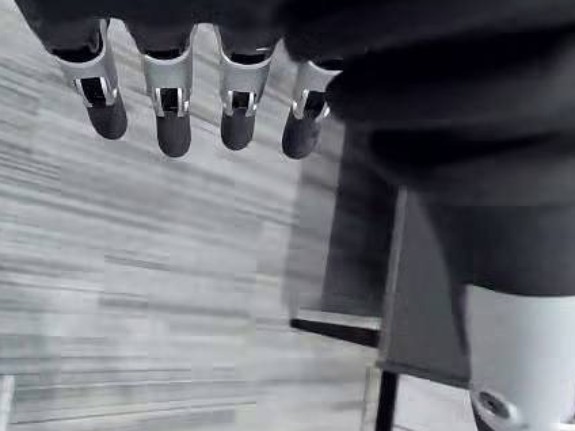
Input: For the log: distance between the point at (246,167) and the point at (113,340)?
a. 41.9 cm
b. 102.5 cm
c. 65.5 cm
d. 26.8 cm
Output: a.
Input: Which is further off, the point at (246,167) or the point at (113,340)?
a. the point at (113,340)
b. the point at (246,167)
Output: b.
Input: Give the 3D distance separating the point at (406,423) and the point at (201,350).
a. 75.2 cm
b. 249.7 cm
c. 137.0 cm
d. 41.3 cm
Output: a.
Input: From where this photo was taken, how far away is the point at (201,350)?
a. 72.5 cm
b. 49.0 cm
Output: a.
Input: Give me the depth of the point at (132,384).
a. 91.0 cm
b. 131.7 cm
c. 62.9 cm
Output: c.
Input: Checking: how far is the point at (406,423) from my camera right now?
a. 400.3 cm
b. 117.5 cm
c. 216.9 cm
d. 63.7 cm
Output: b.
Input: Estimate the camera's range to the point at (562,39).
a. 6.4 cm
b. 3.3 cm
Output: a.
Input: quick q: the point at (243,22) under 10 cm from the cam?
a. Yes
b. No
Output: a.
